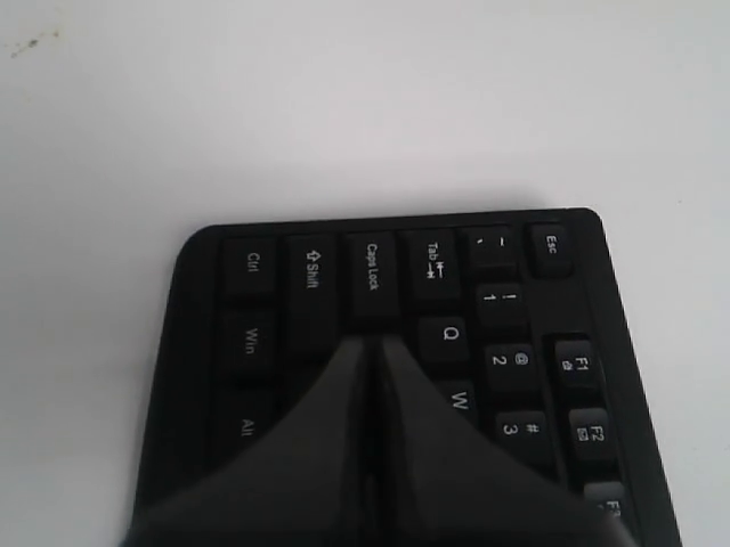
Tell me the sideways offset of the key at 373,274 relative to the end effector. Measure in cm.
Right: 0.2 cm
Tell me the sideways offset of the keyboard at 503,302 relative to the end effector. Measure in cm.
Right: 4.1 cm
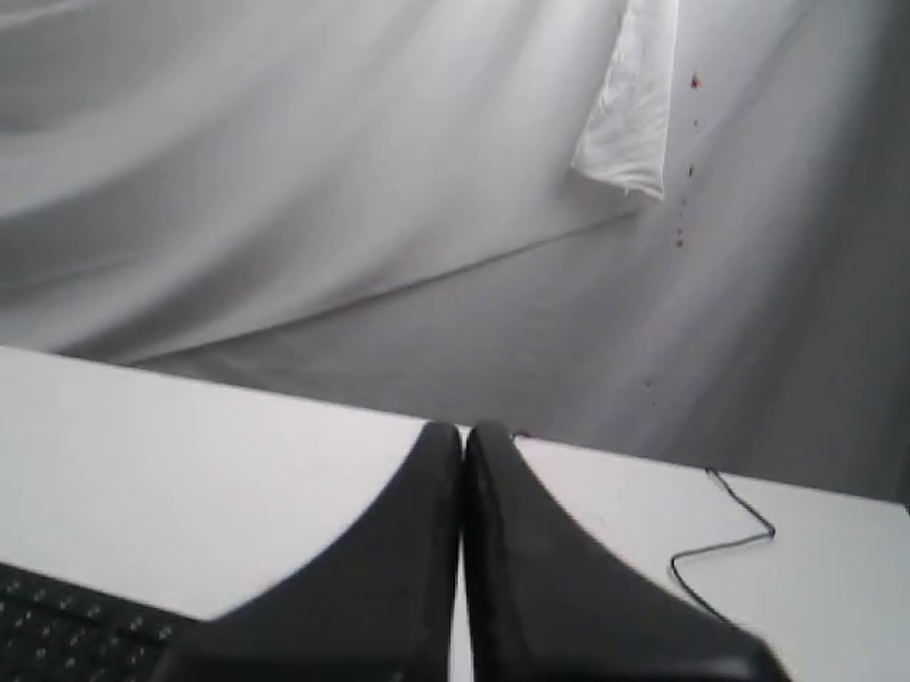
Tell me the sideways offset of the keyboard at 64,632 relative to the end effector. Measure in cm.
Left: 21.2 cm
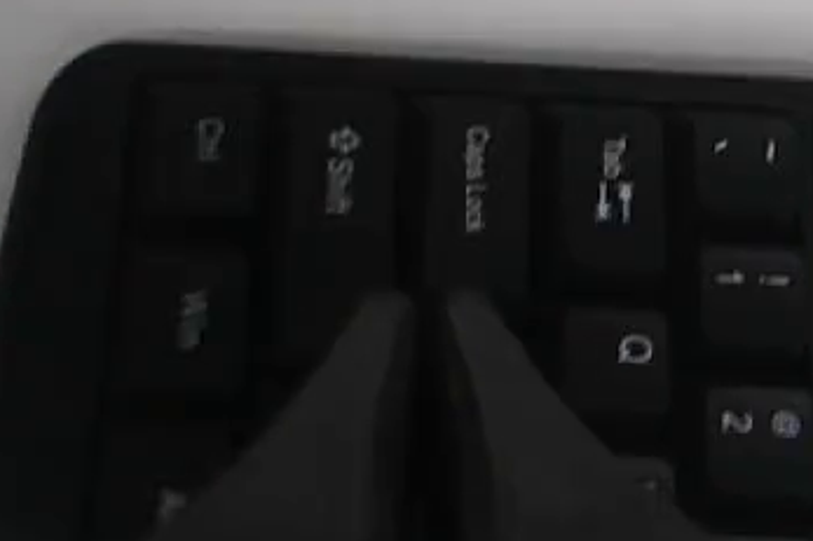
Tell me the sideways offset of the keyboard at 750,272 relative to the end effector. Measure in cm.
Right: 4.5 cm
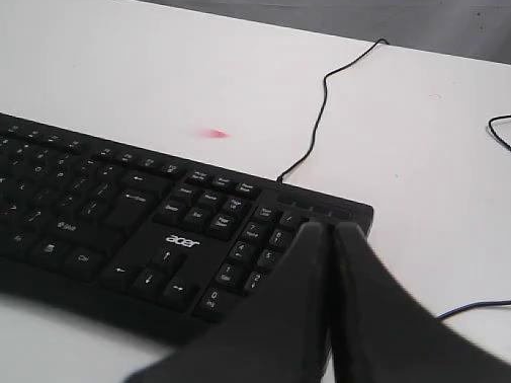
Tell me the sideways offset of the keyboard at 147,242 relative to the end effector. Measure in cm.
Left: 11.1 cm
